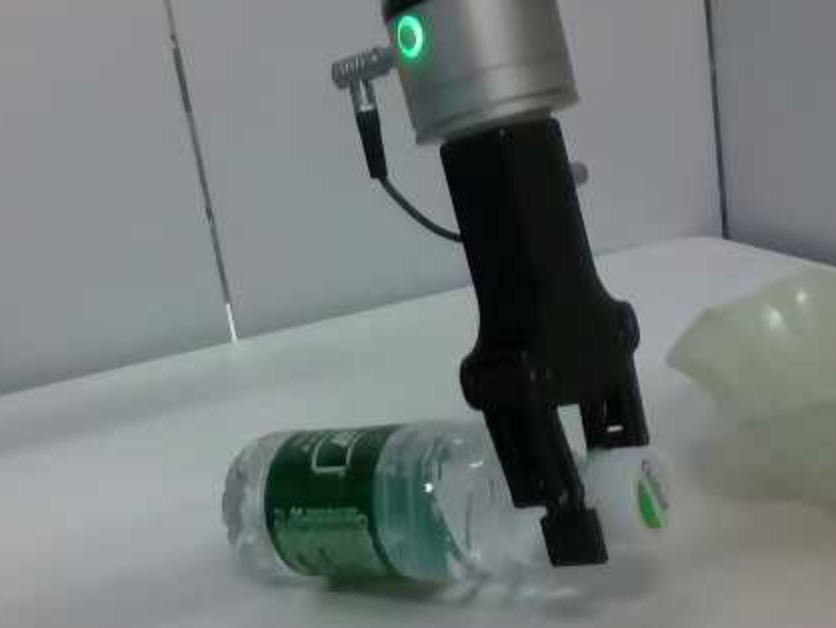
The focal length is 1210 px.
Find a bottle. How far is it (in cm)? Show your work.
Pixel: (383, 501)
Endpoints: (441, 584), (450, 423)
Size in pixels = √((450 − 441)² + (584 − 423)²) = 161 px
Real size ≈ 6.3 cm
Distance = focal length × real size / size in pixels = 1210 × 6.3 / 161 = 47.3 cm
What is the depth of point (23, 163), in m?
0.830
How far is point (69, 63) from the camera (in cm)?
82.1
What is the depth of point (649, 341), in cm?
73.1
